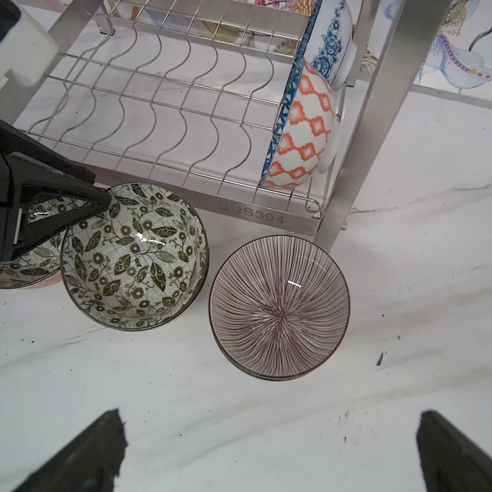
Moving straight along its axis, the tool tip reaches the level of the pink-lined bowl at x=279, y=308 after 17.1cm.
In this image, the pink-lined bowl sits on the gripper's right.
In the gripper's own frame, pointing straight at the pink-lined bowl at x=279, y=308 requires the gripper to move down.
